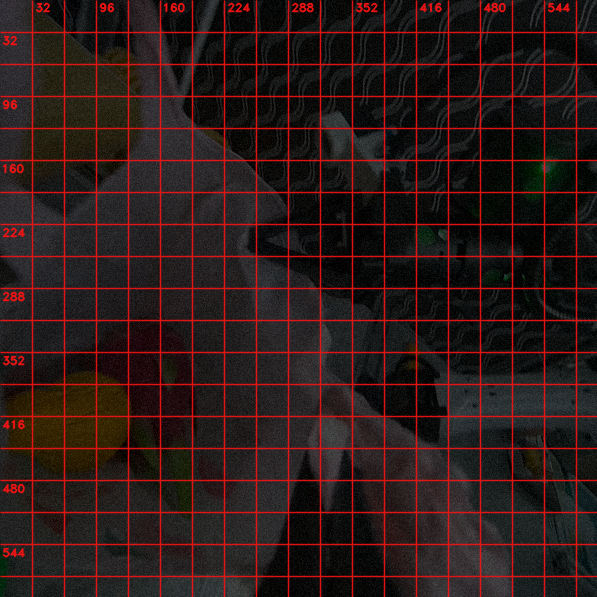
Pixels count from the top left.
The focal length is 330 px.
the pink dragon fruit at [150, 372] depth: 10.0 in
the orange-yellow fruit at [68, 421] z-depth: 8.2 in
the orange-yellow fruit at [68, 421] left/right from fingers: left by 6.4 in
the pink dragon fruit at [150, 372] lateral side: left
